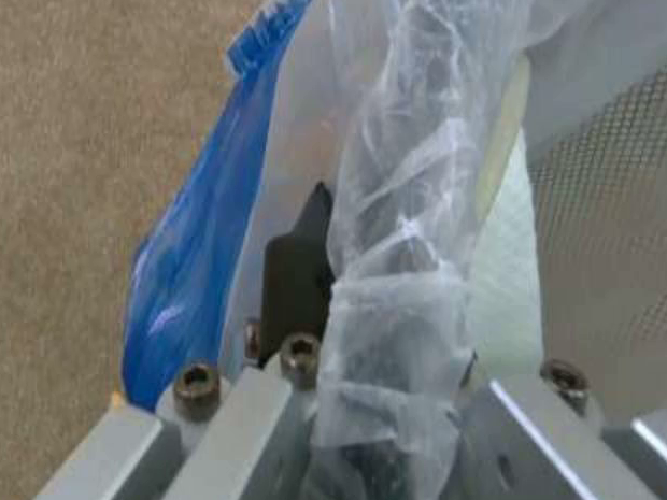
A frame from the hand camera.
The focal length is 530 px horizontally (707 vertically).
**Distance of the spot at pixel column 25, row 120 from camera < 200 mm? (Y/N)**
N

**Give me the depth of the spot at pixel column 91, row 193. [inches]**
15.8 in.

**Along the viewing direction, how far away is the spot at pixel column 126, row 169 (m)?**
The camera is 0.420 m from the spot at pixel column 126, row 169.

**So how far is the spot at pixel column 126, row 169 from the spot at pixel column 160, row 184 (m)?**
The distance is about 0.029 m.

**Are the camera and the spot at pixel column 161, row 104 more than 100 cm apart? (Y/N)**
N

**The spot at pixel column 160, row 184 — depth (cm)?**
The camera is 43.0 cm from the spot at pixel column 160, row 184.

